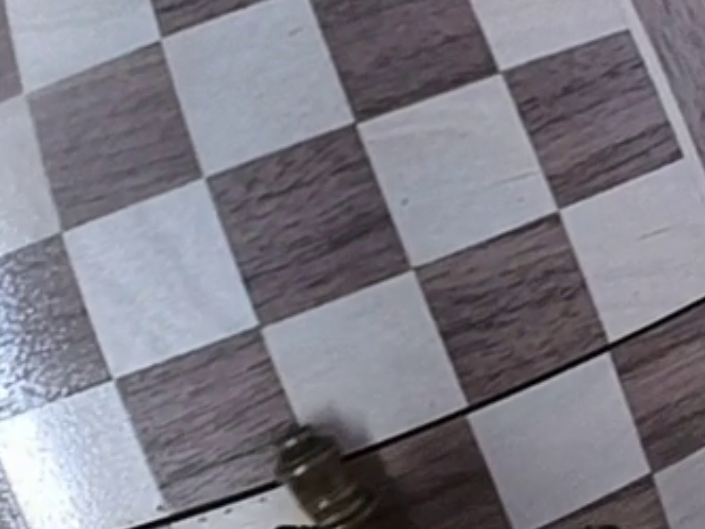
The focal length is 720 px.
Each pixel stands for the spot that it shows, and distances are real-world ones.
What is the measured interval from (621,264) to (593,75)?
0.039m

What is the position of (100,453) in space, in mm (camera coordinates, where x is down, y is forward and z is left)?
(37, 132, 49)

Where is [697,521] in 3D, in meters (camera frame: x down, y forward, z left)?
(0.057, 0.135, -0.071)

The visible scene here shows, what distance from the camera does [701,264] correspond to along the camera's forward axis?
0.447 ft

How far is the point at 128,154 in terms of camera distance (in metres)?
0.134

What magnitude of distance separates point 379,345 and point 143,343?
0.045m

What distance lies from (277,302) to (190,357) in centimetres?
2.0

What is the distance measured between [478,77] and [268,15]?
0.142ft

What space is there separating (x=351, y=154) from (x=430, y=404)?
0.050m

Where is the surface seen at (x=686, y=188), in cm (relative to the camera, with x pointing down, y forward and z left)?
(-1.5, 13.7, -6.9)

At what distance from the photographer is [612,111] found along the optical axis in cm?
13.7

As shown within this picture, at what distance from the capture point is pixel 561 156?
0.136 m

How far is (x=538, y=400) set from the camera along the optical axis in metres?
0.135

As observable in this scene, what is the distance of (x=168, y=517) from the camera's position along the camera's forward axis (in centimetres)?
13.3

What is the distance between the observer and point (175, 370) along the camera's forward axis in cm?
13.3

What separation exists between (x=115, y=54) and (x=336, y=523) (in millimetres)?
99

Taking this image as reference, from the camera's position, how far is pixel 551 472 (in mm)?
135

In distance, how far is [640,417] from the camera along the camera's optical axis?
135 millimetres
